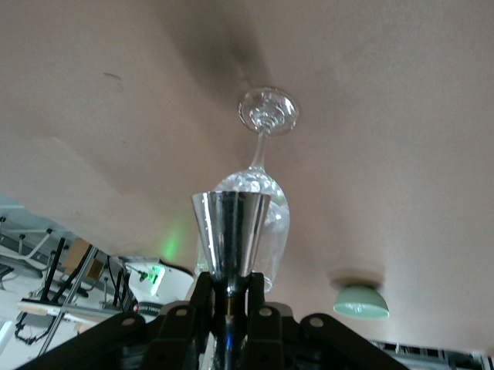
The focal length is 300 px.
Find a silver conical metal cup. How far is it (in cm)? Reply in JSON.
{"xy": [230, 217], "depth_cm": 14.0}
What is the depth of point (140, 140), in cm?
42.8
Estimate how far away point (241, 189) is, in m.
0.262
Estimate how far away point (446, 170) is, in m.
0.369
